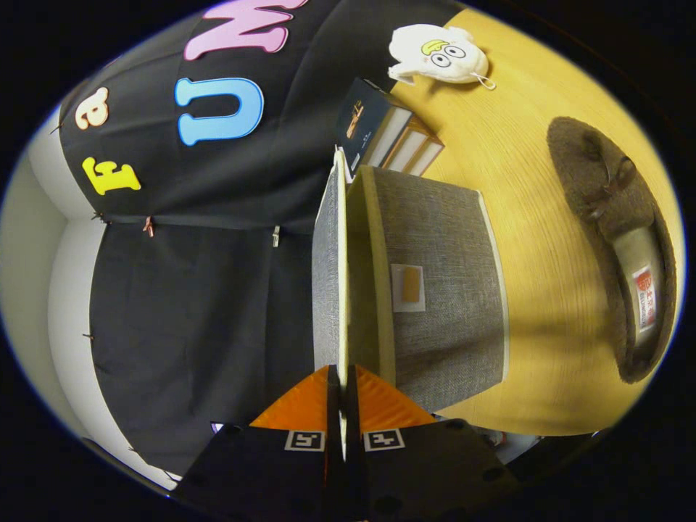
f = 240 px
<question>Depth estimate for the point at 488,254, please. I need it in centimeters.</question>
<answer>I'd say 23.4 cm.</answer>
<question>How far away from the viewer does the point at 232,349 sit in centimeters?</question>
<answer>Approximately 88.1 cm.</answer>
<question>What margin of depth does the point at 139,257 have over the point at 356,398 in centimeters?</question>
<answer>Around 76.5 cm deeper.</answer>
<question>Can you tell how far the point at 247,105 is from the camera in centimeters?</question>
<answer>Roughly 52.8 cm from the viewpoint.</answer>
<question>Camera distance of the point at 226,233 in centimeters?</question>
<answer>Looks like 103.6 cm.</answer>
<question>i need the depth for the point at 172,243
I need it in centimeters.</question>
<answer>Close to 93.9 cm.</answer>
